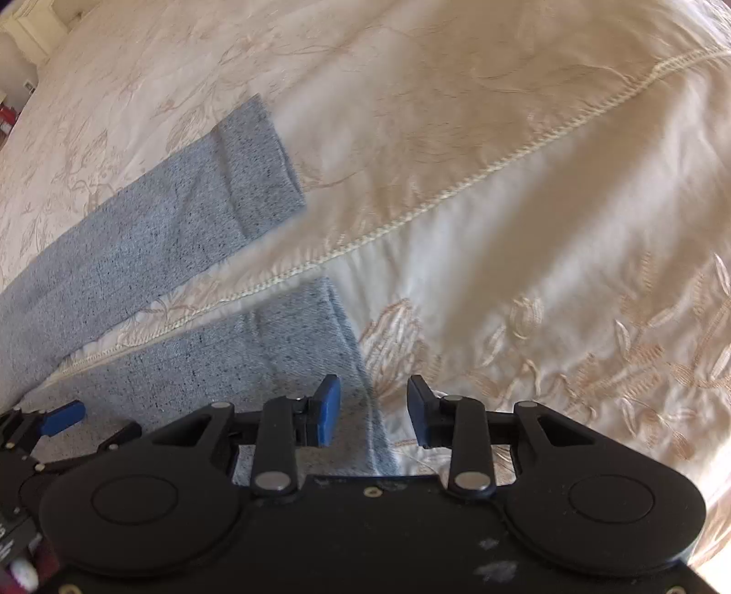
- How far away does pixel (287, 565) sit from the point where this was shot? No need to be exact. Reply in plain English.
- Pixel (287, 565) sits 4 centimeters from the camera.
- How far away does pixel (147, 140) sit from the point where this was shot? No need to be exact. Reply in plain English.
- Pixel (147, 140) sits 24 centimeters from the camera.
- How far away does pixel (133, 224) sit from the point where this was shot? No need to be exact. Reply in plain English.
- Pixel (133, 224) sits 21 centimeters from the camera.
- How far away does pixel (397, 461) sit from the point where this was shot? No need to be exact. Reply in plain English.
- Pixel (397, 461) sits 17 centimeters from the camera.
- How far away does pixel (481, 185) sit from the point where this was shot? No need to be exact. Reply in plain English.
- Pixel (481, 185) sits 16 centimeters from the camera.
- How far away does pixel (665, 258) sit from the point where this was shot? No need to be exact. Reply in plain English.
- Pixel (665, 258) sits 11 centimeters from the camera.
